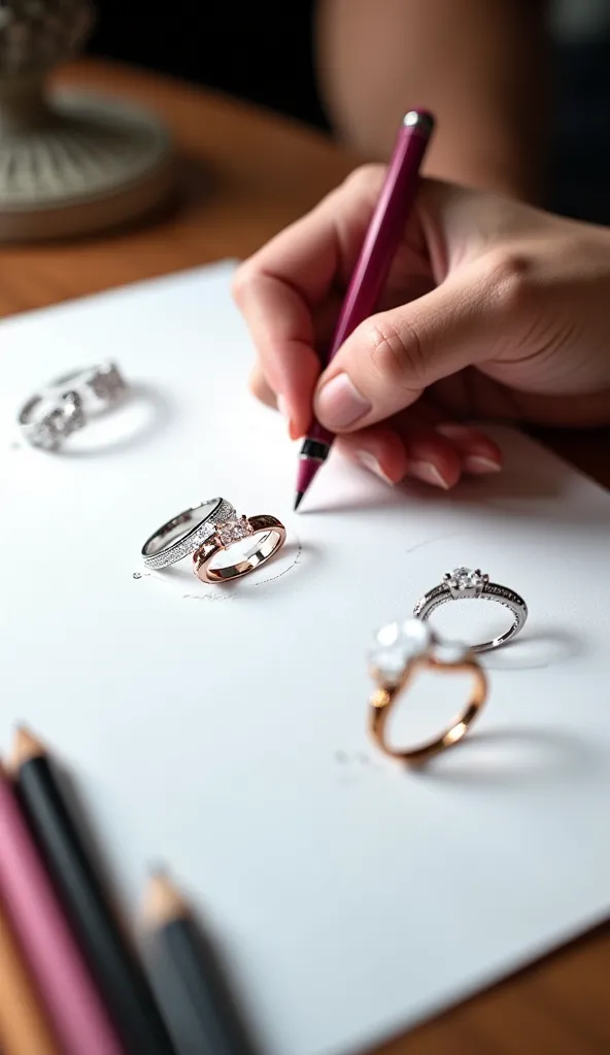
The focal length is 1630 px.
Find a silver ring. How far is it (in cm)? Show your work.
Position in the image: (473, 590)
Opposite edges: (429, 589), (527, 617)
Apparent span = √((527 − 429)² + (617 − 589)²) = 102 px
Physical span ≈ 2.2 cm
Distance = focal length × physical span ÷ apparent span = 1630 × 2.2 ÷ 102 = 35.2 cm
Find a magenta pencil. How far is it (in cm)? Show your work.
Position in the image: (371, 265)
Opposite edges: (295, 506), (421, 110)
Apparent span = √((421 − 295)² + (506 − 110)²) = 416 px
Physical span ≈ 10.6 cm
Distance = focal length × physical span ÷ apparent span = 1630 × 10.6 ÷ 416 = 41.5 cm
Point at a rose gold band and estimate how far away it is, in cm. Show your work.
Position in the image: (450, 734)
Opposite edges: (375, 740), (484, 674)
Apparent span = √((484 − 375)² + (740 − 674)²) = 127 px
Physical span ≈ 2.5 cm
Distance = focal length × physical span ÷ apparent span = 1630 × 2.5 ÷ 127 = 32.1 cm
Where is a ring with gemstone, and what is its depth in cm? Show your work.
Position in the image: (400, 673)
Opposite edges: (411, 618), (427, 759)
Apparent span = √((427 − 411)² + (759 − 618)²) = 142 px
Physical span ≈ 2.8 cm
Distance = focal length × physical span ÷ apparent span = 1630 × 2.8 ÷ 142 = 32.1 cm
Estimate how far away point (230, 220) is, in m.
0.540
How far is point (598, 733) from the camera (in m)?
0.333
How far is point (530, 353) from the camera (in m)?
0.402
